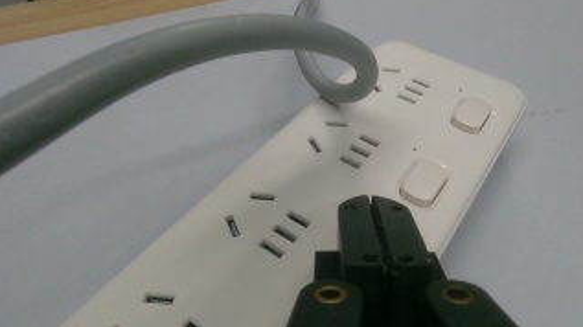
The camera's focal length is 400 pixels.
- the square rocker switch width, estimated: 1.1 cm
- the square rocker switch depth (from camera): 13.0 cm
